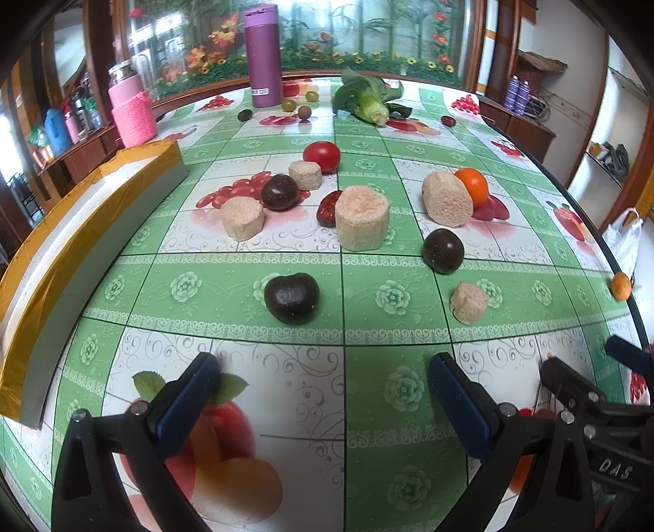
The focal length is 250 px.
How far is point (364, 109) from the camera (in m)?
0.288
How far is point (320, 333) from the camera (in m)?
0.123
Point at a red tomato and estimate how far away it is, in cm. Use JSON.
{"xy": [321, 156], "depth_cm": 19.2}
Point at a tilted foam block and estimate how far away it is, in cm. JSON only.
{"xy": [447, 198], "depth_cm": 15.6}
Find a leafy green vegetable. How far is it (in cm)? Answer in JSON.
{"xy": [367, 100], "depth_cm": 28.4}
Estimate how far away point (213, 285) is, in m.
0.140
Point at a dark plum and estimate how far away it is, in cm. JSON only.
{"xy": [292, 297], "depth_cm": 11.4}
